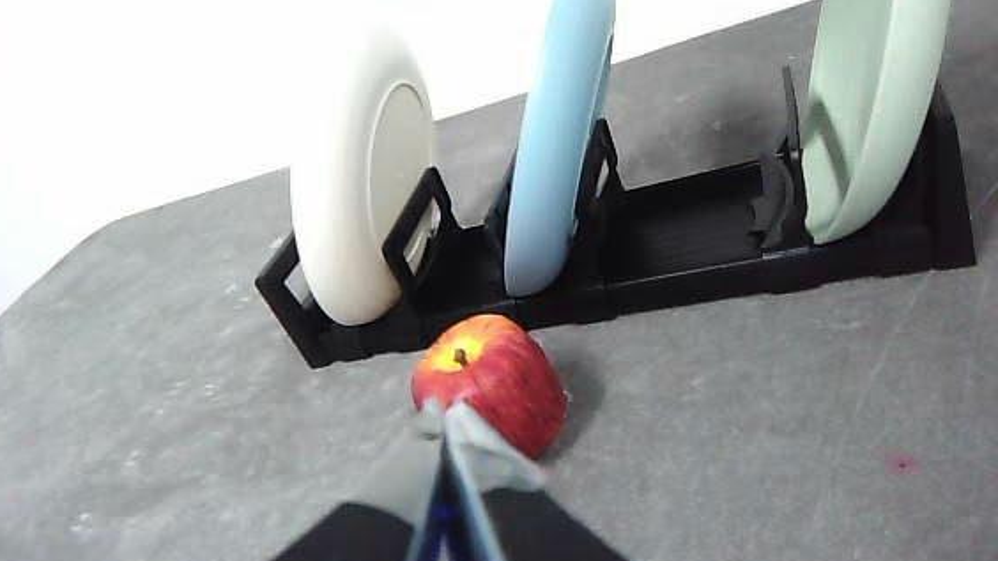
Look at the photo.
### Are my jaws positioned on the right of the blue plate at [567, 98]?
no

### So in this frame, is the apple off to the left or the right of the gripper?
right

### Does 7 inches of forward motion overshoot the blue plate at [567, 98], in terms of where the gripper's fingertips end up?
no

